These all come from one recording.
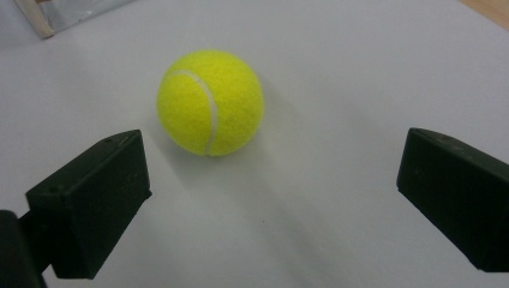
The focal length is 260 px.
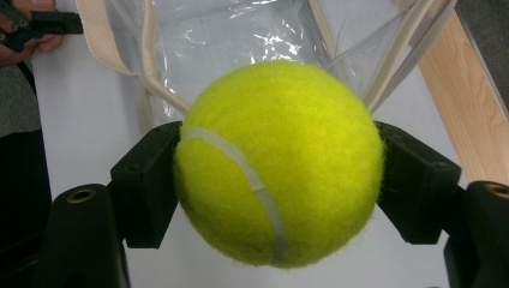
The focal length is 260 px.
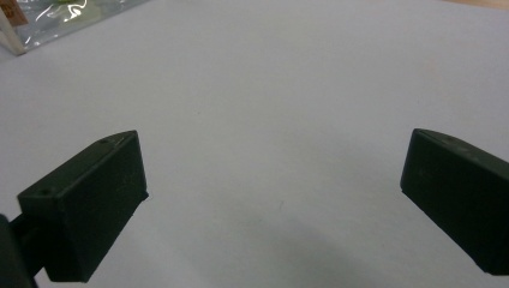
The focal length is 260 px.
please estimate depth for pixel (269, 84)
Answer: 0.228 meters
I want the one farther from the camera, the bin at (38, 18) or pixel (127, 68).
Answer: the bin at (38, 18)
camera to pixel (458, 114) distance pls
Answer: 0.188 meters
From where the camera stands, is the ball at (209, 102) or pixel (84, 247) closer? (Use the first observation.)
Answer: pixel (84, 247)
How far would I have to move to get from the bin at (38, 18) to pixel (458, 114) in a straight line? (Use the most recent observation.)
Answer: 0.493 meters
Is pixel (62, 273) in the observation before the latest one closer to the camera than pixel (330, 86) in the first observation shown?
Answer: yep
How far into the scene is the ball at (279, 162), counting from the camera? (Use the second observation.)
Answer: 0.069 meters
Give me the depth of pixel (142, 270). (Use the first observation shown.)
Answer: 0.157 meters
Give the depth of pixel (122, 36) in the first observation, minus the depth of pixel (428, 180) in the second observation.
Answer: 0.166 meters
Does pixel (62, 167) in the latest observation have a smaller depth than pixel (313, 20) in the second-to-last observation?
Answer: yep
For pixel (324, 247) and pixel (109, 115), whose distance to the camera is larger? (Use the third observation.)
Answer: pixel (109, 115)
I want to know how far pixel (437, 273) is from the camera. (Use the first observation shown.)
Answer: 0.160 meters
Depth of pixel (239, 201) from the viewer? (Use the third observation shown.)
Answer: 0.156 meters
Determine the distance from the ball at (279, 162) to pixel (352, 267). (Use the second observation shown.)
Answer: 0.296 meters
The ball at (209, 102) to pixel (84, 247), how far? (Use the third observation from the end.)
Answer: 0.092 meters
